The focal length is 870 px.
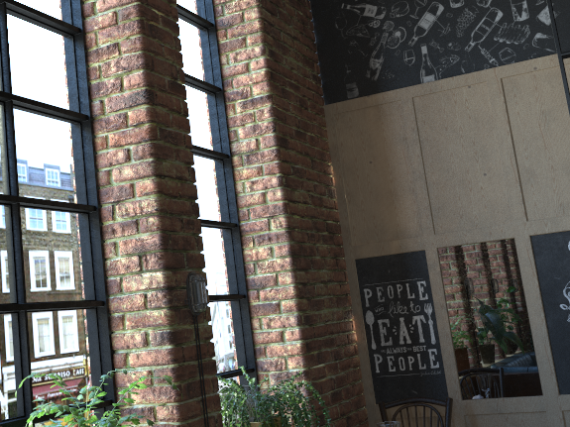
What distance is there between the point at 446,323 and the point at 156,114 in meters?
2.21

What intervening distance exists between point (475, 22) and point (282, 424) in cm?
237

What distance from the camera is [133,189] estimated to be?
309 centimetres

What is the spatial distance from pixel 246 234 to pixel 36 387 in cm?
170

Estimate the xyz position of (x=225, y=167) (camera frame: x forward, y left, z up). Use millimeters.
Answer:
(4293, 292, 224)

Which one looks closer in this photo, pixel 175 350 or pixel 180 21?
pixel 175 350

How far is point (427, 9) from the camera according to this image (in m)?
4.82

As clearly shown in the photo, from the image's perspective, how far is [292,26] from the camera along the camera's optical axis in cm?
472

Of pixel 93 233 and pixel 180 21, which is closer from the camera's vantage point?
pixel 93 233

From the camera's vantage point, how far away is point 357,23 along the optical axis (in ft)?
16.3

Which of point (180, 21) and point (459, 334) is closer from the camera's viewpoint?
point (180, 21)

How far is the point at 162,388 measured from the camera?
9.82 ft

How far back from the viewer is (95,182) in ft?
10.3

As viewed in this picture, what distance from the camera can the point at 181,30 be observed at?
410cm

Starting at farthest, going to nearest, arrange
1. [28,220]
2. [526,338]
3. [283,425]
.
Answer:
[526,338], [283,425], [28,220]

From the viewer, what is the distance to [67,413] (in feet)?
9.19

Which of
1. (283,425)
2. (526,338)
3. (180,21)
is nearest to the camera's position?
(283,425)

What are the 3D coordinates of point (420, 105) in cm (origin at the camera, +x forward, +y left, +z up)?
(479, -72, 58)

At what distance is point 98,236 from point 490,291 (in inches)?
89.6

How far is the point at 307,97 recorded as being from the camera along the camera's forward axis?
4.75 metres

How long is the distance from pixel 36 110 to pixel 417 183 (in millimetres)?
2414

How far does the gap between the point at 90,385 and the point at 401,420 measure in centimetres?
204

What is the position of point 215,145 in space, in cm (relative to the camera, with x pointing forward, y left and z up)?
(425, 34, 33)
